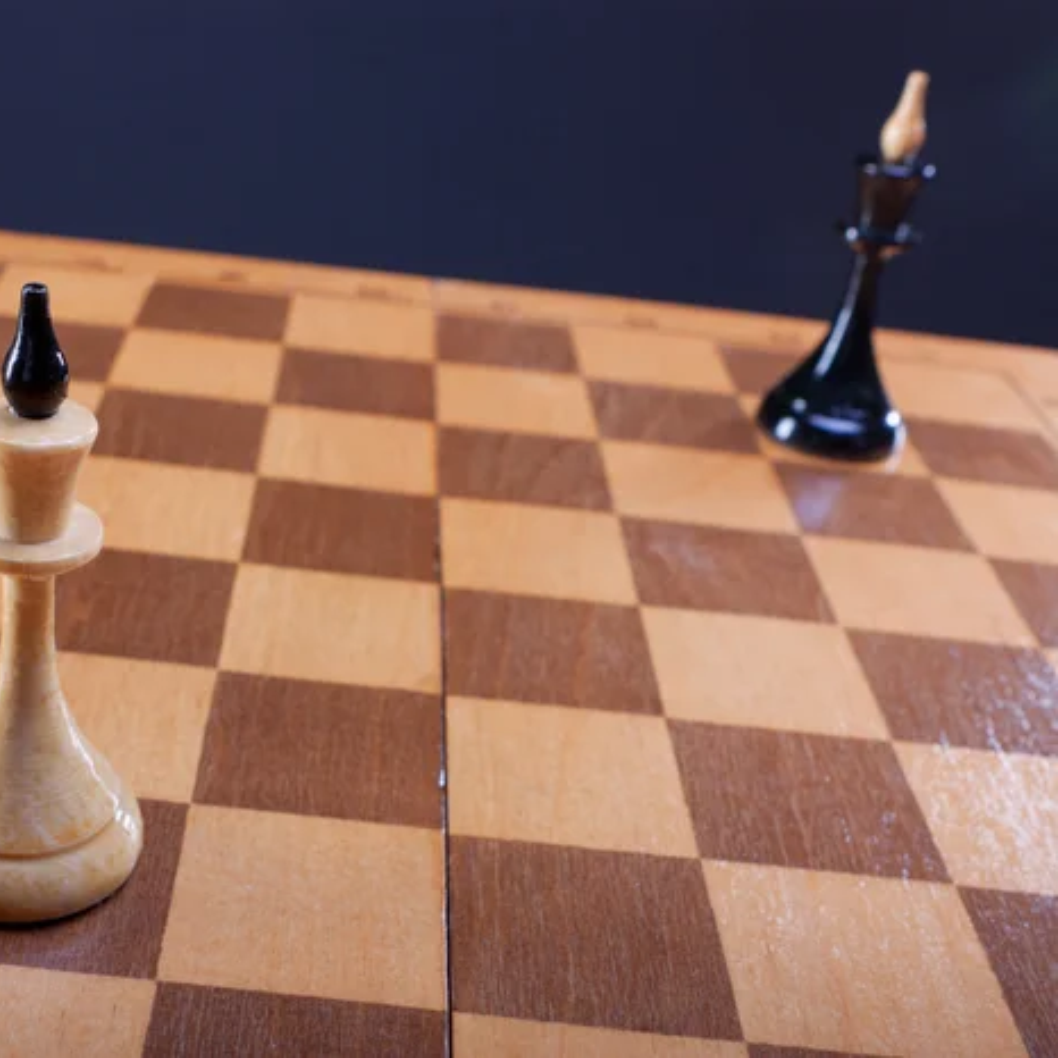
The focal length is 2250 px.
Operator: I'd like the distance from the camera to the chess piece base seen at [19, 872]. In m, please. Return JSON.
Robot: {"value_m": 0.379}
